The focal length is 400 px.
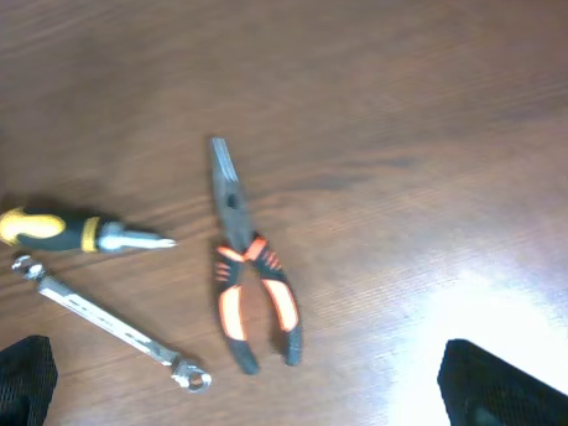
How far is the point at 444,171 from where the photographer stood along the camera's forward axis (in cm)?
29.7

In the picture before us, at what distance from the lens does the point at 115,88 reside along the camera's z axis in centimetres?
28.6

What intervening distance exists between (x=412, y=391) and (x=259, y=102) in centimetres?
23.6

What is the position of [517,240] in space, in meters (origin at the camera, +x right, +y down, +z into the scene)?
(0.165, 0.020, 0.299)

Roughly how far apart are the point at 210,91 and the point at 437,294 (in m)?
0.219

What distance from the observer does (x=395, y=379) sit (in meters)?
0.296

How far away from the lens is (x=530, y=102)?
0.981 feet

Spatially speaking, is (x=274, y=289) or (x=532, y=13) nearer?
(x=274, y=289)

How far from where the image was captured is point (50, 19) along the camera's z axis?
28.3 centimetres

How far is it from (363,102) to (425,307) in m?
0.153

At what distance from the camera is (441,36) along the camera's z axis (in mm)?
296

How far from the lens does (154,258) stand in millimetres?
288

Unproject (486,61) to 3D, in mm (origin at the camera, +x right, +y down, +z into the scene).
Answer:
(143, -108, 297)

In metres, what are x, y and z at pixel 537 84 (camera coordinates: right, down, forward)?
(0.178, -0.091, 0.299)

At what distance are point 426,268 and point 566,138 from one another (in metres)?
0.134

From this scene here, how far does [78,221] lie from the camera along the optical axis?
26.5 cm

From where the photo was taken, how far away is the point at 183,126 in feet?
0.945

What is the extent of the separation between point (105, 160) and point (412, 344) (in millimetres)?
260

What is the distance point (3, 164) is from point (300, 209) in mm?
225
